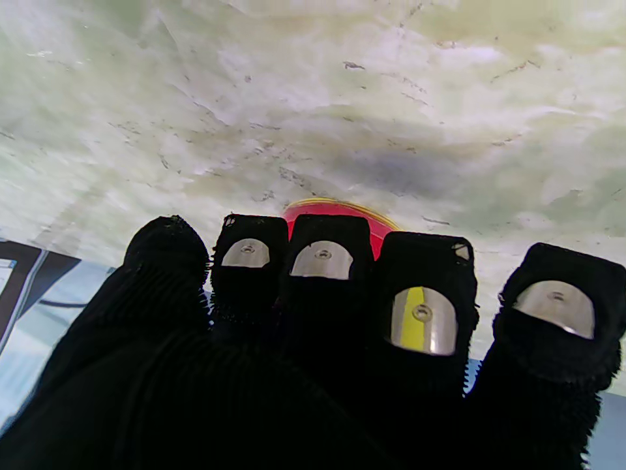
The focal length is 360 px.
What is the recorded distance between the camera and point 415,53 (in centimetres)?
11.1

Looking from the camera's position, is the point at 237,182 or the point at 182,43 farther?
the point at 237,182

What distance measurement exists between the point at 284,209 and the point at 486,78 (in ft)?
0.444

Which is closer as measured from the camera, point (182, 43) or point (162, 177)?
point (182, 43)

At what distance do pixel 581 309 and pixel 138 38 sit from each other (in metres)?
0.163

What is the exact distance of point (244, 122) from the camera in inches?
6.36

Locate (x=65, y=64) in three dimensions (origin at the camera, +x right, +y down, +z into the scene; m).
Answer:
(-0.112, -0.077, 0.161)

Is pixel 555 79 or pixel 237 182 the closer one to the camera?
pixel 555 79

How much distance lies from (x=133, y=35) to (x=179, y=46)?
0.019 meters

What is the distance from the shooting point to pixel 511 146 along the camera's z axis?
5.19 inches

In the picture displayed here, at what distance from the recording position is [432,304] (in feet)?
0.245

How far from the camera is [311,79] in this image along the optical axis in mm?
131

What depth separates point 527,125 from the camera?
122 millimetres

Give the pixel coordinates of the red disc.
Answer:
[334, 211]

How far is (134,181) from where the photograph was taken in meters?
0.247

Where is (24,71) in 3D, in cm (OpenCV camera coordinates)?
(-14.0, -7.9, 17.4)

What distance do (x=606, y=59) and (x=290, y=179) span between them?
134mm

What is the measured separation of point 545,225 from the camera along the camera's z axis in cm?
16.6
